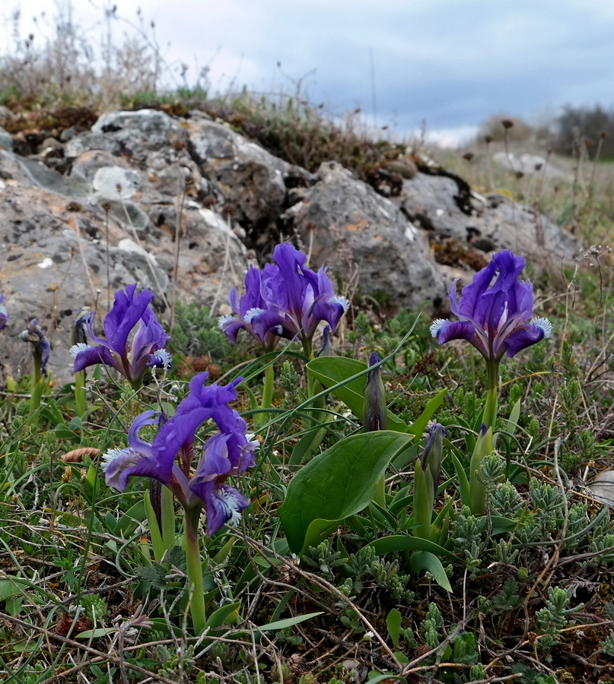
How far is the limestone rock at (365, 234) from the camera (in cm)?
77.8
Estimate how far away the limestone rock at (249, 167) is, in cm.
85.5
